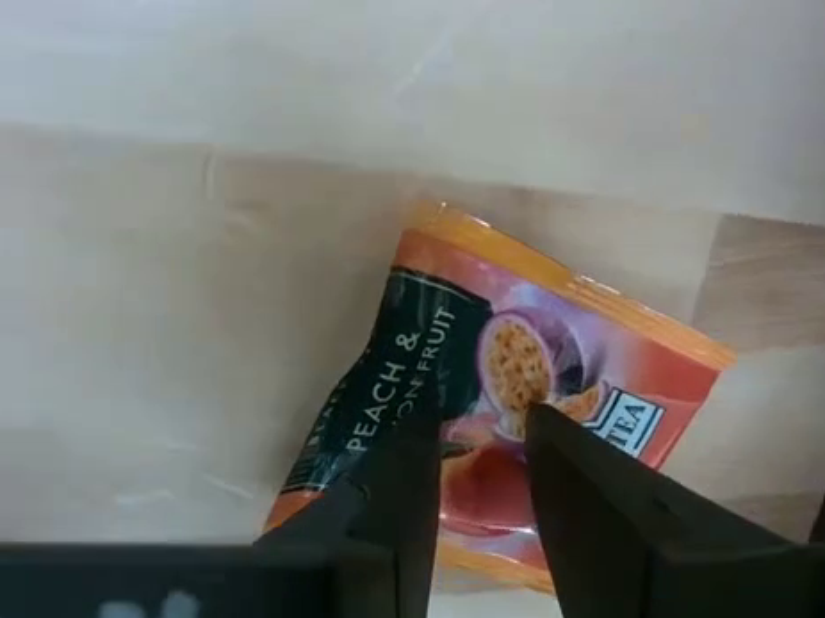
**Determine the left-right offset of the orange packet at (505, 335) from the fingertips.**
Approximately 0.3 centimetres right.

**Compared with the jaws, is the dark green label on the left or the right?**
Pretty sure it's left.

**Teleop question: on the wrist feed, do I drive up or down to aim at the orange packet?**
Up.

